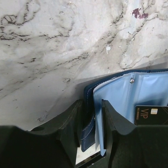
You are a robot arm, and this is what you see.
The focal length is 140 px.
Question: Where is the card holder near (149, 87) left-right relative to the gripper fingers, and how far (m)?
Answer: right: 0.076 metres

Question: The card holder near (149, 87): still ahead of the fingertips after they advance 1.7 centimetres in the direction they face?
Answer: yes

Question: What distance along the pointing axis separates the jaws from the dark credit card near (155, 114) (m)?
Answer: 0.012 metres

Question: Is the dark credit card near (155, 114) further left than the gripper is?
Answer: no

